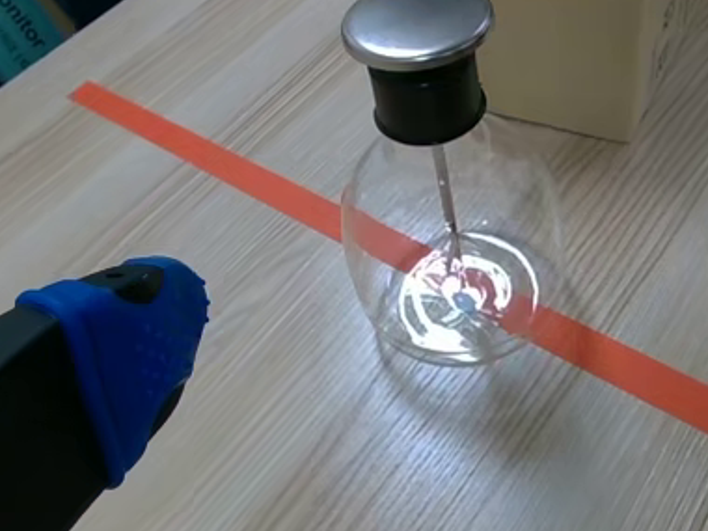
The flask at (446, 196) and the spot at pixel (261, 326) sit about 5 in from each other.
The spot at pixel (239, 261) and the spot at pixel (192, 414) sit about 3 in from each other.
The spot at pixel (312, 271) and the spot at pixel (328, 502) sit about 5 in from each other.
The spot at pixel (90, 518) and the spot at pixel (647, 185) sit about 12 in from each other.
The z-distance from the camera to the flask at (446, 196) is 11 in.
